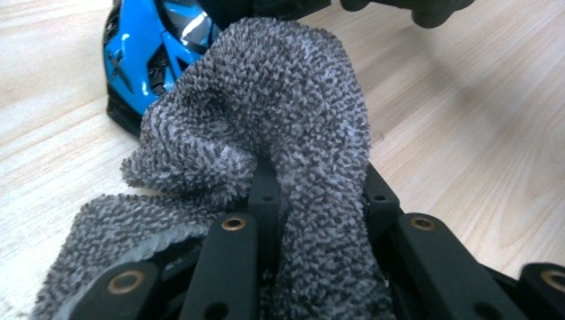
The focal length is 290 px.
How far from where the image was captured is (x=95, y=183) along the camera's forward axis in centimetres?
10.0

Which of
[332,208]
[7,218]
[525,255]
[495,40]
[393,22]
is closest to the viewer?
[332,208]

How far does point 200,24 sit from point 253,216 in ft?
0.253

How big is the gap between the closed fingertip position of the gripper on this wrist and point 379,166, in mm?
46

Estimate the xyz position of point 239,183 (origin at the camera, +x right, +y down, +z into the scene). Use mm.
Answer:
(-12, 6, 79)

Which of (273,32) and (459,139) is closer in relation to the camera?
(273,32)

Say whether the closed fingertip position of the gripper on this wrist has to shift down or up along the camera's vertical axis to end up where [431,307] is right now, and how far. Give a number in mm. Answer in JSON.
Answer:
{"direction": "down", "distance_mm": 18}

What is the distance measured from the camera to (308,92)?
72 mm

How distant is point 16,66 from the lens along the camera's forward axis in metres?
0.105

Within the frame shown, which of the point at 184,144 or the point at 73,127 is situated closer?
the point at 184,144

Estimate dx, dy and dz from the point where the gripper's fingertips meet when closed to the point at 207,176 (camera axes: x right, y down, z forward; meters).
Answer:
(-0.030, -0.003, -0.035)

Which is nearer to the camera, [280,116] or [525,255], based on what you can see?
[280,116]

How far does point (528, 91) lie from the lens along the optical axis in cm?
20.1

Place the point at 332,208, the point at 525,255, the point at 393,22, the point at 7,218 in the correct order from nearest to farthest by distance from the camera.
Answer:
the point at 332,208
the point at 7,218
the point at 525,255
the point at 393,22

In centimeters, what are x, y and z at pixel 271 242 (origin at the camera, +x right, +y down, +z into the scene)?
(-0.3, 1.9, 6.8)

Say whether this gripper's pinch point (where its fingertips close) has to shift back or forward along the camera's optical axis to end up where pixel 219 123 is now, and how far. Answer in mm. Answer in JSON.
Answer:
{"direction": "back", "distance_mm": 32}

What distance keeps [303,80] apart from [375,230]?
0.040 meters

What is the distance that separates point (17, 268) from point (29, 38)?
84 mm

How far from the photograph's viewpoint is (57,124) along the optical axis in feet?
0.337

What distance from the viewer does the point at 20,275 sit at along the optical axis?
0.086 meters

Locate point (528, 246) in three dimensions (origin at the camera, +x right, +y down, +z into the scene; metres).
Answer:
(0.131, 0.046, 0.153)

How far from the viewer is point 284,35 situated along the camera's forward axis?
0.075 metres

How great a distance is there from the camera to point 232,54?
0.250 feet

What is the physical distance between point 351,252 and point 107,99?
0.106 meters

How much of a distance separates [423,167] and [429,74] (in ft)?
0.209

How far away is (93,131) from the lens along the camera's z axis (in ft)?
0.347

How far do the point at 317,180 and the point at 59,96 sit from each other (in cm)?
10.3
